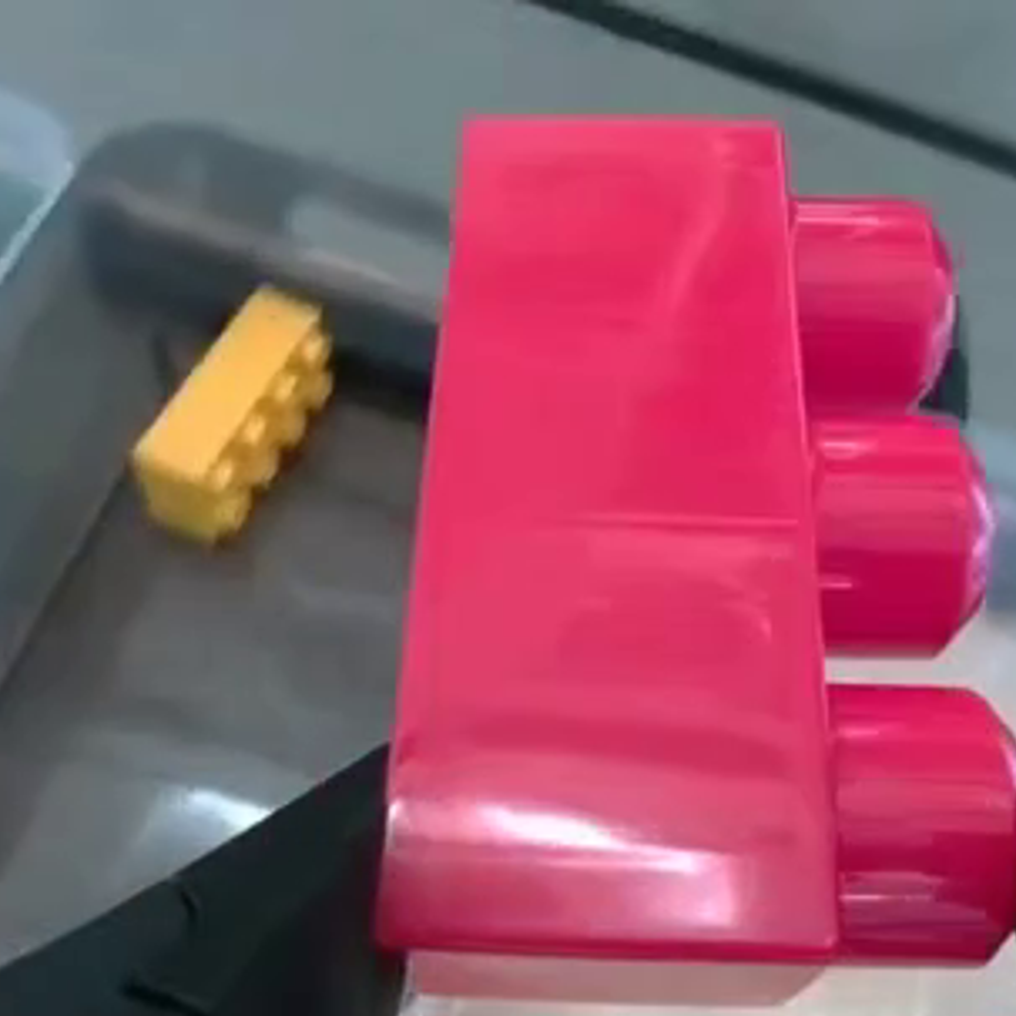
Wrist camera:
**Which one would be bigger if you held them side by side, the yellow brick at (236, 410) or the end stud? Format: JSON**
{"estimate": "yellow brick"}

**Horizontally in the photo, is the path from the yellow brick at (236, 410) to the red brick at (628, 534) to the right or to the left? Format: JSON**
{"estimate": "right"}

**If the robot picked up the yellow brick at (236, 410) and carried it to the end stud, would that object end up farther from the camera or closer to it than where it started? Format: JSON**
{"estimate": "closer"}

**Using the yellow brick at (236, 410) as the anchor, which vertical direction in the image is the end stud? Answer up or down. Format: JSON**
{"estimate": "down"}

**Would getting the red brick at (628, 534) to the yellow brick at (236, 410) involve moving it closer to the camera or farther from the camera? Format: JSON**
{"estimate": "farther"}

